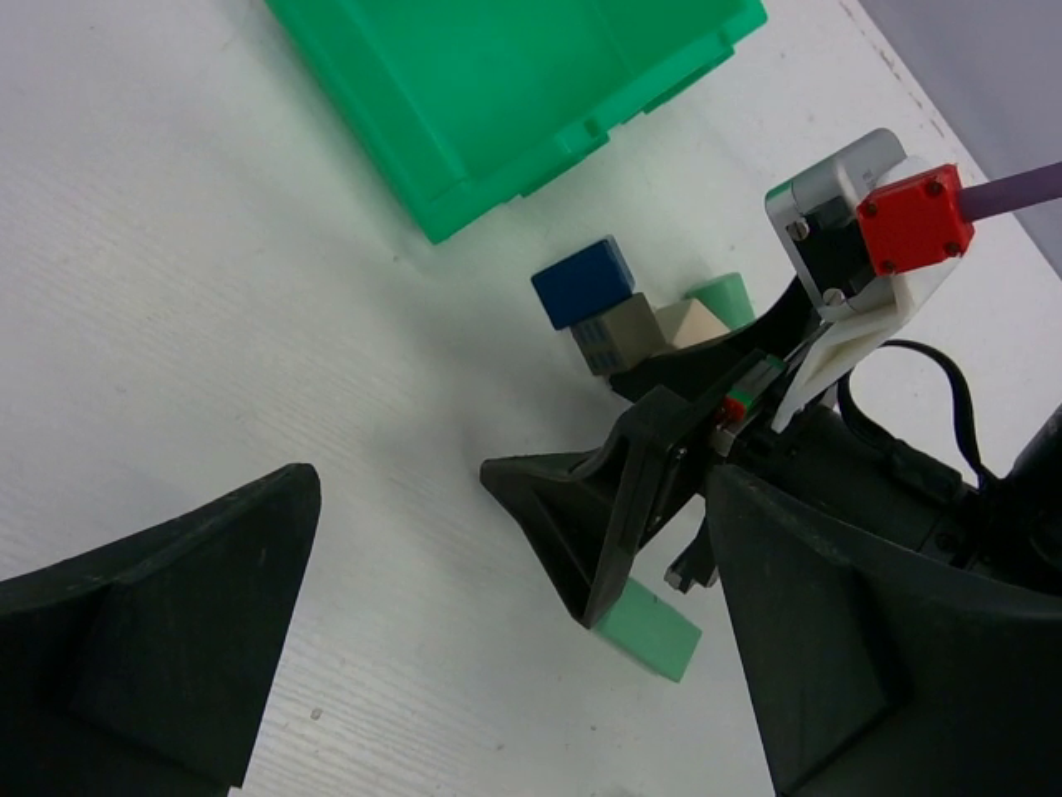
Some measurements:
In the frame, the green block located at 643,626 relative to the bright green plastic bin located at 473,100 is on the right.
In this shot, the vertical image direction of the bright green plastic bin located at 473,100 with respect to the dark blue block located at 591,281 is up.
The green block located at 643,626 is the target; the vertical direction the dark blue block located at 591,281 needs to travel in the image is down.
